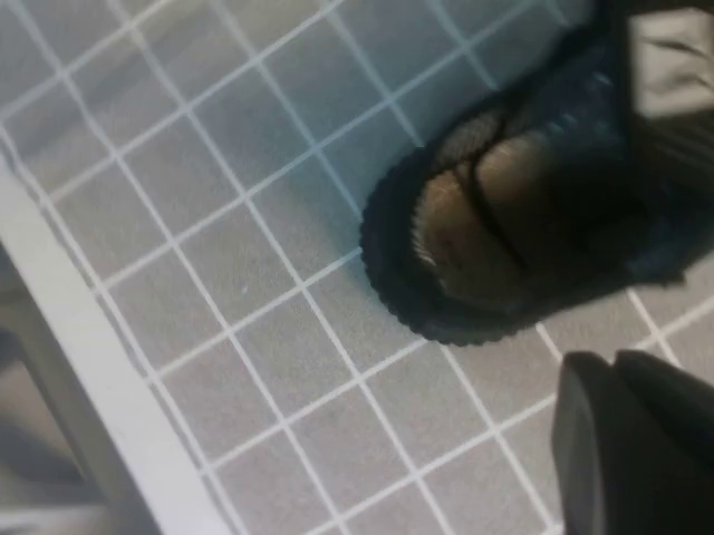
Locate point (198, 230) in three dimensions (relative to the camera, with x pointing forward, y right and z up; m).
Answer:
(0.302, -0.067, 0.020)

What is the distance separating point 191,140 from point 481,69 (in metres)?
0.13

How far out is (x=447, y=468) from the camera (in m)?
0.29

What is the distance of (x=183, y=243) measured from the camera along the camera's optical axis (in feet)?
0.99

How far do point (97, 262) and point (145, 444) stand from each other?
8.5cm

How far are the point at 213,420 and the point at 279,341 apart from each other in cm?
4.6

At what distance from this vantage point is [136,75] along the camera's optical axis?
0.30m

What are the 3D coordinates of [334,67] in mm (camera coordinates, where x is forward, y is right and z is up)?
(297, -6, 92)

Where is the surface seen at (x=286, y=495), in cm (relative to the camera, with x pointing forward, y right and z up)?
(29.8, -2.7, -9.8)

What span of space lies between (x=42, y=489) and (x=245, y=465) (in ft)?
0.31

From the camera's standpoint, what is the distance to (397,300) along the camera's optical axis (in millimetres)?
281

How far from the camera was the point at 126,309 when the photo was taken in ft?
1.00

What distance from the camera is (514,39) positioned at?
289 millimetres

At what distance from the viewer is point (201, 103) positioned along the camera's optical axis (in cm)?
30.2

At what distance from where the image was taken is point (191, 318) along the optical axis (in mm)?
302

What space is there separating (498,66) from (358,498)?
197 millimetres

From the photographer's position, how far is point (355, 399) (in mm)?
295
